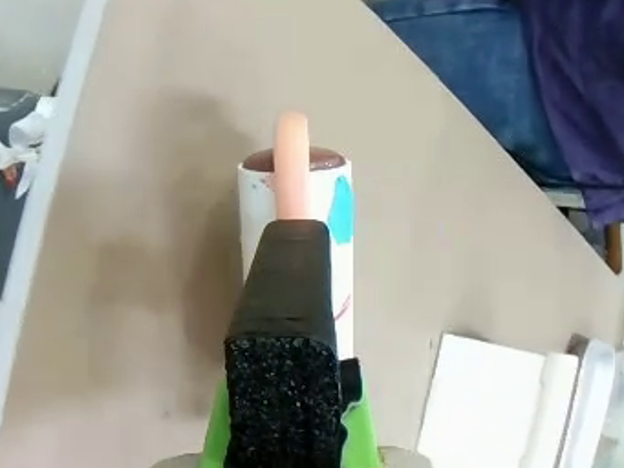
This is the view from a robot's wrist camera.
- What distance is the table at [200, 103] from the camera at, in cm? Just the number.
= 26.4
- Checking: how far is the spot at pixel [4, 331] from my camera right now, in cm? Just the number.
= 20.8
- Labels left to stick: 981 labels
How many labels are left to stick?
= There are 981 labels left to stick.
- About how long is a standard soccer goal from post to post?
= About 7.32 metres
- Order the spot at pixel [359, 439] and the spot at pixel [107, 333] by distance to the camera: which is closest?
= spot at pixel [359, 439]
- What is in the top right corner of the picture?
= It is some purple fabric next to blue denim-like cloth.
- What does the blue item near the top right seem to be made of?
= Denim or similar fabric
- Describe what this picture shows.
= A view from above shows a black gripper part with a pinkish tip over a white cylinder on a beige table, with some blue and purple cloth off to one side.
